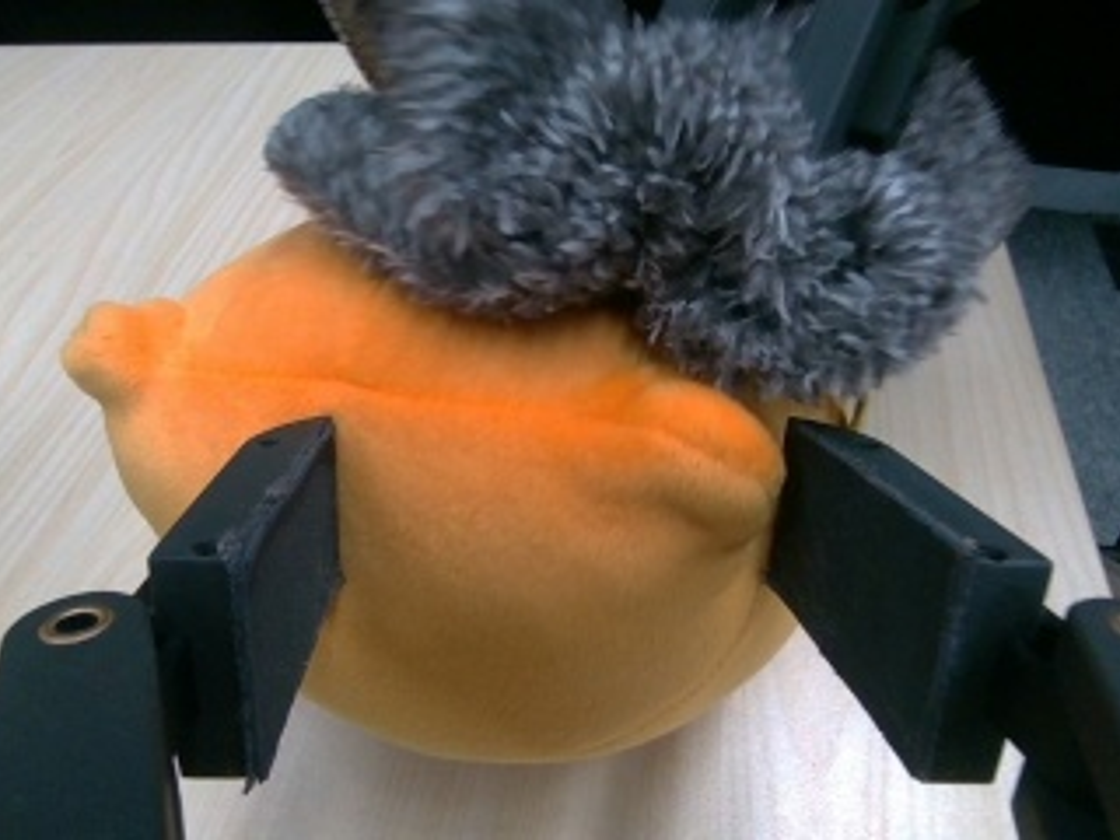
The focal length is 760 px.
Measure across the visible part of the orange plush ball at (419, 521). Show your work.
Real span: about 5.5 cm
Edges: (362, 723), (477, 319)
Span in the image = sqrt((477 - 362)^2 + (723 - 319)^2) = 420 px
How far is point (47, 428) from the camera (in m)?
0.257
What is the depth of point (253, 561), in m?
0.069
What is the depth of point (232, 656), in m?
0.068
